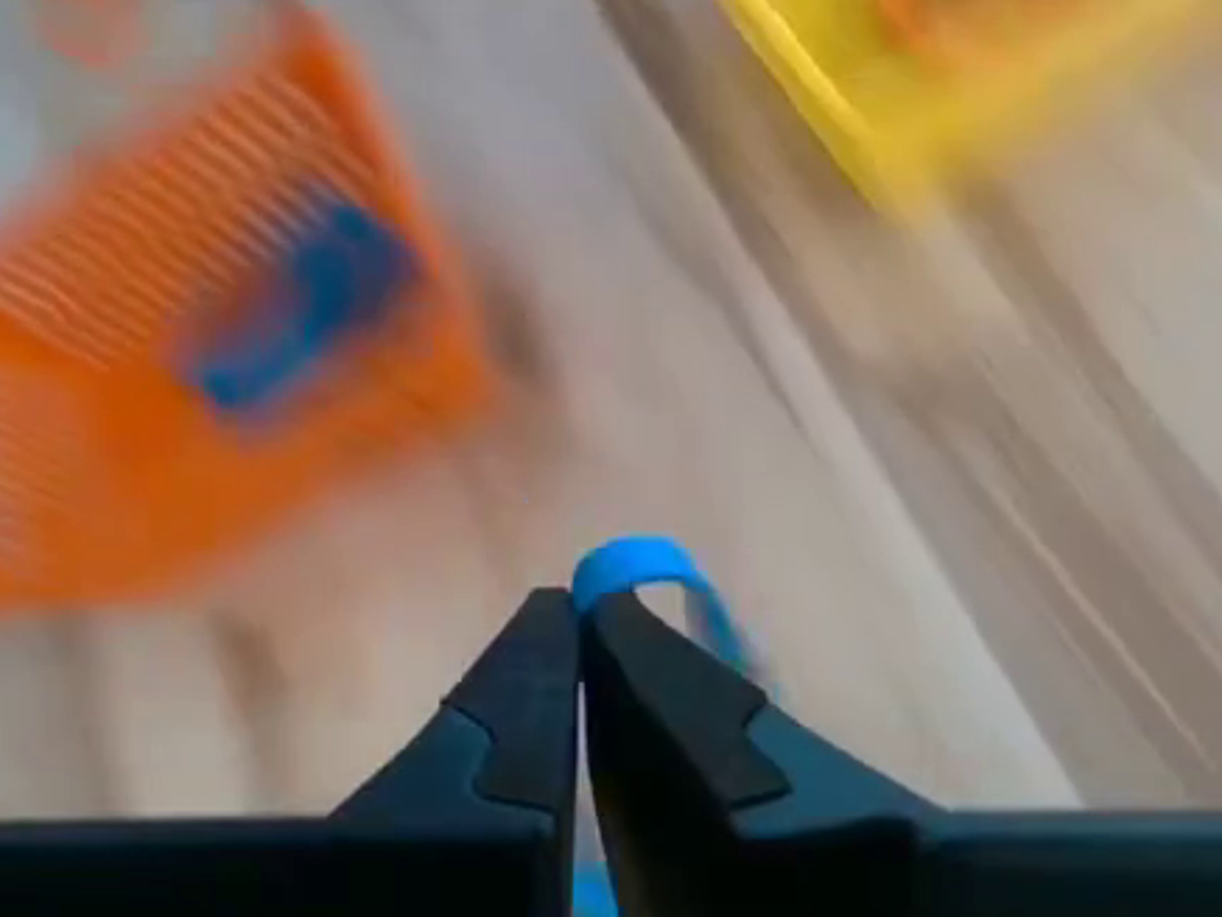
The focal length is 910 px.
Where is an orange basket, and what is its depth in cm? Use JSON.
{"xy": [107, 482], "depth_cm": 28.7}
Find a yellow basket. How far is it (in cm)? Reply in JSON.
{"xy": [910, 118], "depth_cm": 19.8}
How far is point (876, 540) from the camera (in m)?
0.202
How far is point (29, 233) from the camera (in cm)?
26.8
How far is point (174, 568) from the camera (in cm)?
27.0
